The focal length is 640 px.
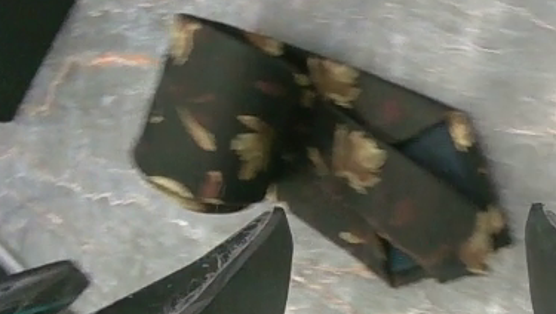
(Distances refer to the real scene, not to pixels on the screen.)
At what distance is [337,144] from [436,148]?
1.86 inches

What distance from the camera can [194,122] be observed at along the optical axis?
0.854 feet

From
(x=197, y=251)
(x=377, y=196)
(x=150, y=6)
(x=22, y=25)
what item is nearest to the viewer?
(x=377, y=196)

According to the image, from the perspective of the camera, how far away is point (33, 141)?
0.472 meters

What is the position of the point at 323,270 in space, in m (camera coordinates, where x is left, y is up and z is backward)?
(-0.023, -0.053, -0.305)

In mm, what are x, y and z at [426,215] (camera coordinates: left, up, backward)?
(-59, -23, -248)

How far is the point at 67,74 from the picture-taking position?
0.447 metres

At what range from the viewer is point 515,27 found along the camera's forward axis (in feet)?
0.793

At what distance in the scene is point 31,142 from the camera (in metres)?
0.474

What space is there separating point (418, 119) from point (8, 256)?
34.1 cm

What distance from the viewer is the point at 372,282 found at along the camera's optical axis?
0.286 meters

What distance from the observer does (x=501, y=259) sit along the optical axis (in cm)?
24.4

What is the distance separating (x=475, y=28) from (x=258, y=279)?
0.564 ft

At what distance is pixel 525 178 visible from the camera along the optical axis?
0.780ft

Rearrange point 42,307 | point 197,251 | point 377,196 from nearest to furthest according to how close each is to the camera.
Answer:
point 42,307, point 377,196, point 197,251

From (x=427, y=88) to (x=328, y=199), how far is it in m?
0.067

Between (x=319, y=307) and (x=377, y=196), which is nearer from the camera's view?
(x=377, y=196)

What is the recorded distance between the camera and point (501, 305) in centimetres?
24.4

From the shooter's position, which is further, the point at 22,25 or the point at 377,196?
the point at 22,25

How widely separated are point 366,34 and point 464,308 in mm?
129

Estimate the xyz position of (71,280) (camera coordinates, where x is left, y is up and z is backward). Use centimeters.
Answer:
(5.6, -3.5, -19.5)

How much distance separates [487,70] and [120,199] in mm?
243

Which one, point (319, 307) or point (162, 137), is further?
point (319, 307)
